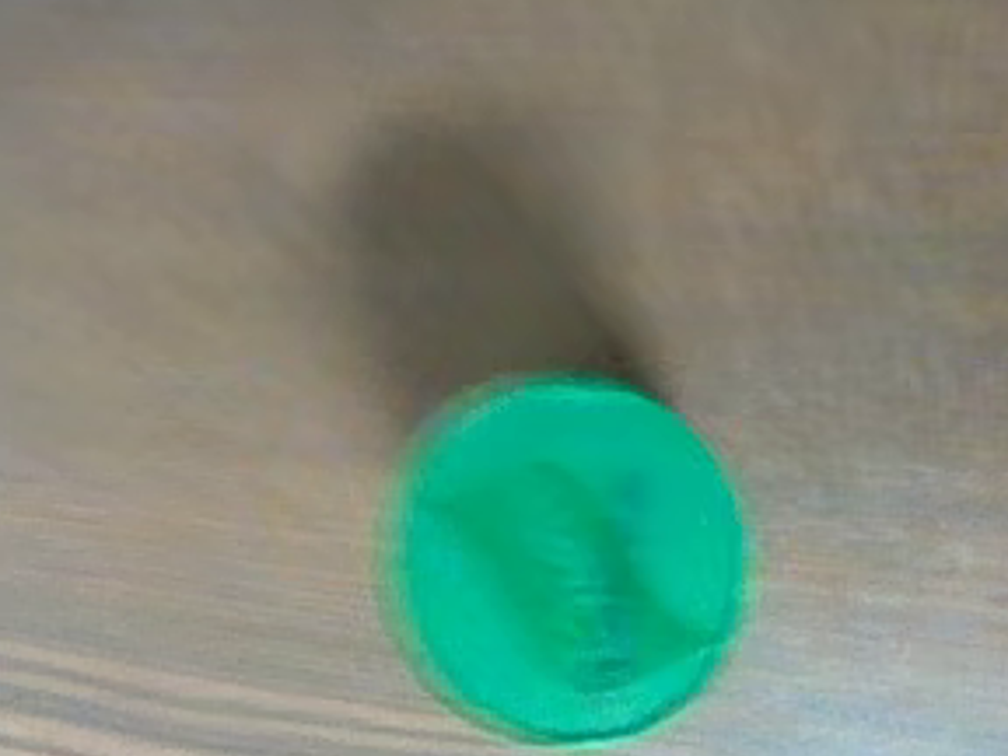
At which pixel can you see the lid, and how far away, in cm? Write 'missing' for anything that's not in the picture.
(x=568, y=558), 20 centimetres
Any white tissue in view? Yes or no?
No
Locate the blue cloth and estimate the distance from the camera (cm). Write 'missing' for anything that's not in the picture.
missing
